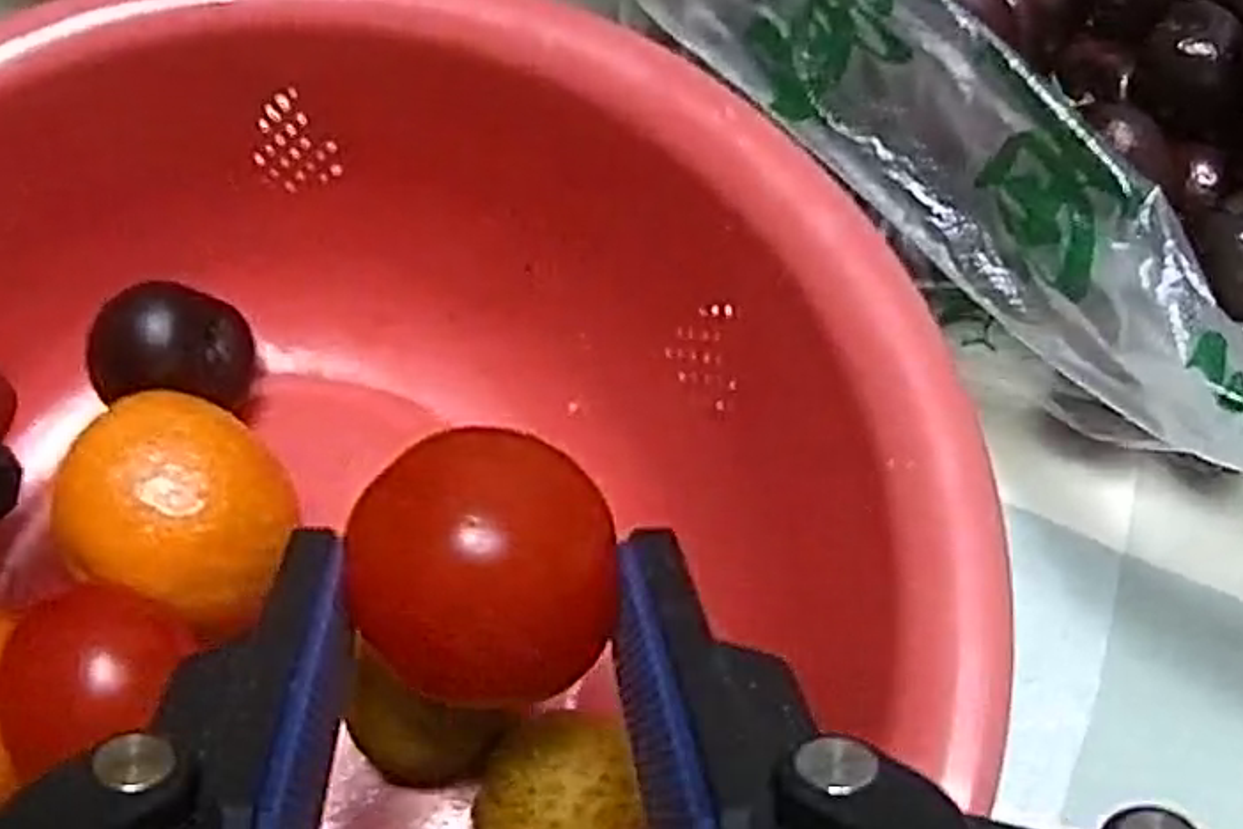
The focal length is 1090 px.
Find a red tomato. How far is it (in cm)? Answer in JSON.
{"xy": [478, 565], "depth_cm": 11.0}
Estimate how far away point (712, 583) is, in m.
0.157
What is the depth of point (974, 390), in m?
0.195
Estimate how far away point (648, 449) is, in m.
0.175
